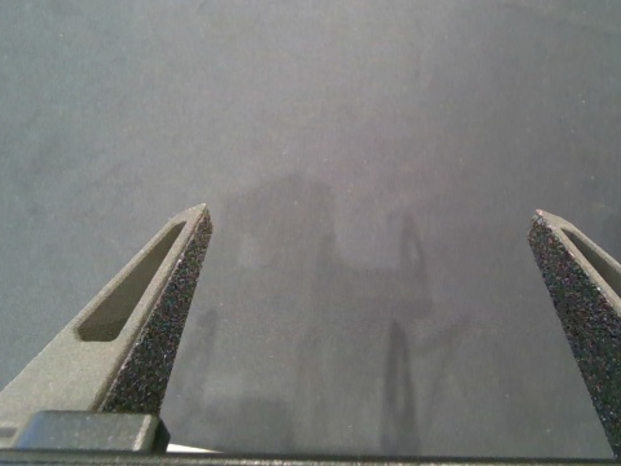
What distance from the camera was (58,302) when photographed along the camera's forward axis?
212mm

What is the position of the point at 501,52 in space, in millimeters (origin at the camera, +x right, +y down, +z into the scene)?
(149, -141, 317)

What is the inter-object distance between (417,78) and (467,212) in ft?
0.35

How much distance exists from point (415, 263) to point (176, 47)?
204 mm

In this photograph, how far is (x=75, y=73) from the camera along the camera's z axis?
0.845 feet

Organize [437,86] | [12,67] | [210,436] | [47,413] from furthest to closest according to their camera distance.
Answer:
[437,86] → [12,67] → [210,436] → [47,413]

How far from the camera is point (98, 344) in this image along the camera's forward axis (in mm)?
76

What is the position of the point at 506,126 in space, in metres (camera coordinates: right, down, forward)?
(0.141, -0.077, 0.292)

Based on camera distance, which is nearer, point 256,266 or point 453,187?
point 256,266

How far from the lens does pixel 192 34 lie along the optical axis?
0.916ft

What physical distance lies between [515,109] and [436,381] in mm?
205

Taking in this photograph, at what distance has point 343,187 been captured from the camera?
0.839 ft

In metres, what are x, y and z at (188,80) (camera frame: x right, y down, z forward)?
(-0.076, -0.095, 0.266)

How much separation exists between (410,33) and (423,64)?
0.096 ft

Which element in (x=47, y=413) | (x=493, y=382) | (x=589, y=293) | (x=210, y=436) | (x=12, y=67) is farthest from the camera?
(x=12, y=67)

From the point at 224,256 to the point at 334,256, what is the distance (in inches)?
2.39

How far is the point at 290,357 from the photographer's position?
0.22 metres

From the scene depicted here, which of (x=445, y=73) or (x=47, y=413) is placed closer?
(x=47, y=413)

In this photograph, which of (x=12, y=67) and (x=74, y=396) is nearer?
(x=74, y=396)

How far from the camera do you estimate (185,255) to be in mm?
104

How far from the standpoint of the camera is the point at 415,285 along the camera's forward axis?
0.789 ft

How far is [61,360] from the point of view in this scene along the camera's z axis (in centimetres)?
7.3

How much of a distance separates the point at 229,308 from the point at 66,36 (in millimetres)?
198
